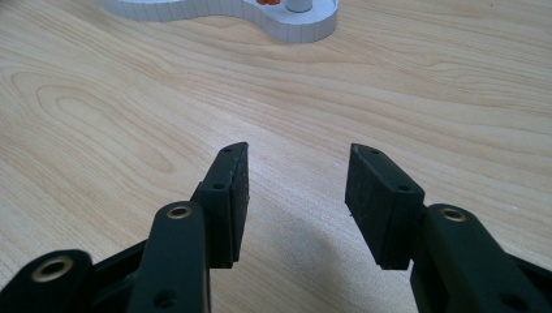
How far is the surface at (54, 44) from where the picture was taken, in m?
Approx. 0.219 m
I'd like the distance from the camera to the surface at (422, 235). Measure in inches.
Approx. 2.7 in
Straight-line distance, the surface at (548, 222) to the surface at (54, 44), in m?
Approx. 0.330 m
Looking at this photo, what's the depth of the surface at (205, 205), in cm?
Approx. 7.3 cm
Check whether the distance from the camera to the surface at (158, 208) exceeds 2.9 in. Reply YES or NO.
YES
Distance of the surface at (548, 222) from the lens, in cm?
Approx. 12.6 cm
